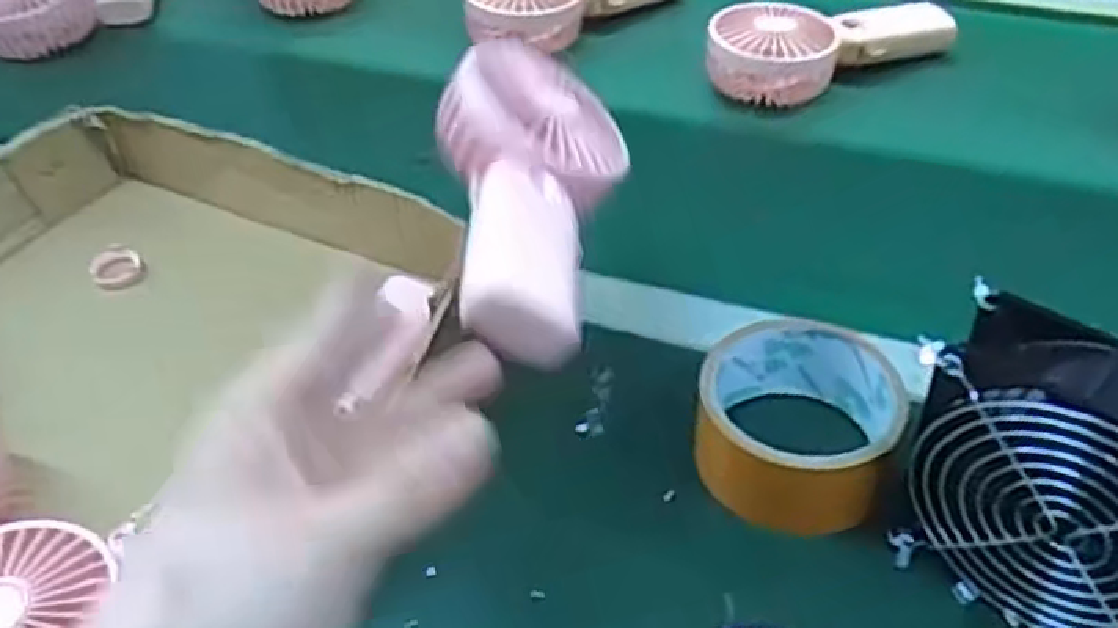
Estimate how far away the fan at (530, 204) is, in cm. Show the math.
Edges: (555, 58), (478, 336)
Physical size: about 12.4 cm
Size in the image = sqrt((555 - 478)^2 + (336 - 58)^2) = 288 px
Focal length: about 1030 px
Distance = focal length * physical size / size in the image = 1030 * 12.4 / 288 = 44.3 cm
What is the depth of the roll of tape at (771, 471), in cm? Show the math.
Edges: (801, 319), (801, 535)
Physical size: about 9.7 cm
Size in the image = 535 - 319 = 216 px
Distance = focal length * physical size / size in the image = 1030 * 9.7 / 216 = 46.3 cm
